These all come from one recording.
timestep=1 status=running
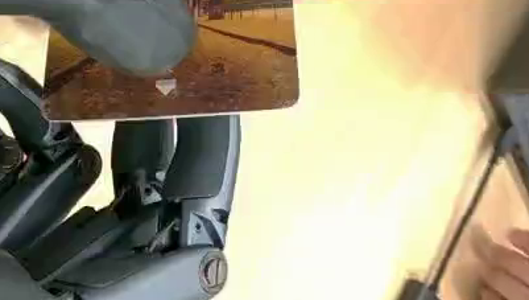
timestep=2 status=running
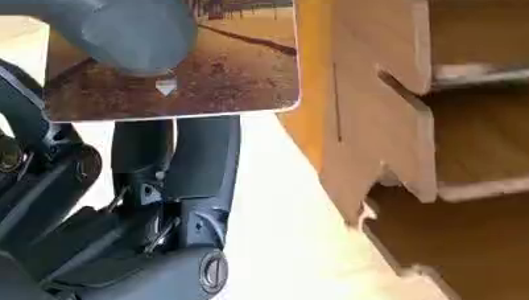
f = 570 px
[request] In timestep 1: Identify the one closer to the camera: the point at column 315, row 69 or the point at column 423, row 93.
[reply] the point at column 315, row 69
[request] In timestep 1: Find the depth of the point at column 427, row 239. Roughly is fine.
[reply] around 470 mm
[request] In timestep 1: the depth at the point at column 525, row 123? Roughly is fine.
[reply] around 526 mm
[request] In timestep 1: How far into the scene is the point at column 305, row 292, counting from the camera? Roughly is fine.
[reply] around 368 mm
